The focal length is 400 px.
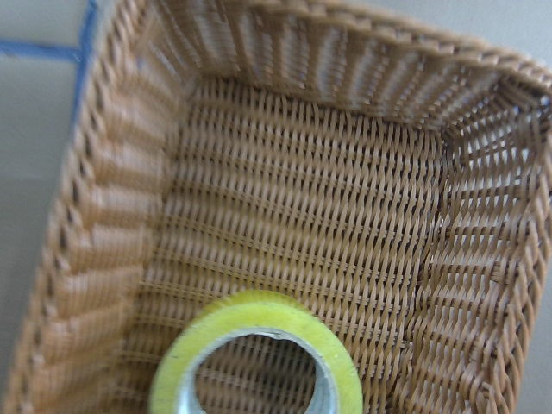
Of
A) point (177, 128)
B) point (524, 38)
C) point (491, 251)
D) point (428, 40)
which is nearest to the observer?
point (428, 40)

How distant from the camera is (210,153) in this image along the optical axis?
9.98 inches

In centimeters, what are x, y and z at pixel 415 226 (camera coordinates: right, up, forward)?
(9.1, -1.1, 26.3)

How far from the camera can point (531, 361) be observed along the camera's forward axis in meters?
0.274

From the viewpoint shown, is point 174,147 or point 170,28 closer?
point 170,28

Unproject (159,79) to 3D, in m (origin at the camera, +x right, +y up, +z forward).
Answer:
(-0.066, 0.073, 0.226)

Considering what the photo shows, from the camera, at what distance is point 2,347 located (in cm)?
24.6

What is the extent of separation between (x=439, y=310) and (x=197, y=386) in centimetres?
15.7

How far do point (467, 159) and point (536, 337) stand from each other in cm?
13.5

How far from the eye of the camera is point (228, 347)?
25.2 cm

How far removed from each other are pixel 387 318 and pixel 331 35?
0.573 ft

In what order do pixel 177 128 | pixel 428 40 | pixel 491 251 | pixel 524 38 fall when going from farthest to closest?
pixel 524 38
pixel 177 128
pixel 491 251
pixel 428 40

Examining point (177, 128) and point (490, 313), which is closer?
point (490, 313)

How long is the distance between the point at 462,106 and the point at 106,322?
0.800ft

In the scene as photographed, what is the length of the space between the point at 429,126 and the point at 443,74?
0.048 metres

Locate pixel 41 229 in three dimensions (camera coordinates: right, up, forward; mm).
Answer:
(-145, -13, 248)

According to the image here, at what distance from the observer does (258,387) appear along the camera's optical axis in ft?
0.829

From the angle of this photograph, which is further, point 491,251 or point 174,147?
point 174,147

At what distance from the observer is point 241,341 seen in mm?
253

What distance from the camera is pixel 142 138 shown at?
0.735 ft

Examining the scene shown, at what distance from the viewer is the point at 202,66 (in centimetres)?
24.5

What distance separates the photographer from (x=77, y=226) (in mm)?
192

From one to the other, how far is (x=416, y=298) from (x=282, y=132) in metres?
0.138
